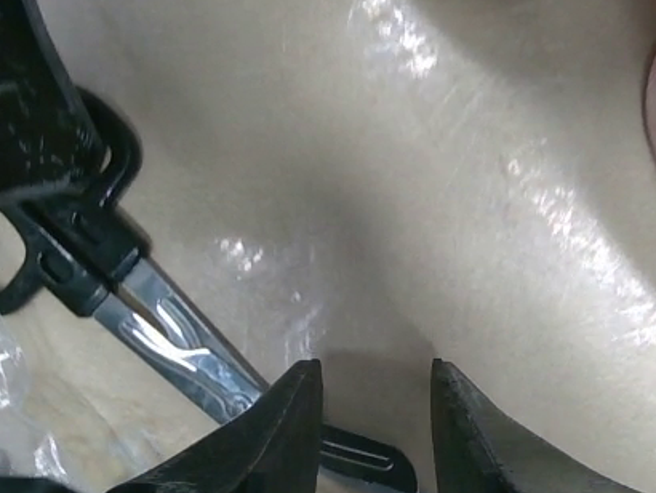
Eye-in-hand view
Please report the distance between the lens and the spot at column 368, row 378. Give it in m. 0.154 m
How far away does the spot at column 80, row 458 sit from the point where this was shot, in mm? 167 mm
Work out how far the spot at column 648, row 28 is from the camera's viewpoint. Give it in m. 0.141 m
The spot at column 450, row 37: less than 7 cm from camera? No
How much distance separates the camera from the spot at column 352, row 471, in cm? 15.4 cm
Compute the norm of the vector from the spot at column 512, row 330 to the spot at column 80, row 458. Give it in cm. 11.7 cm
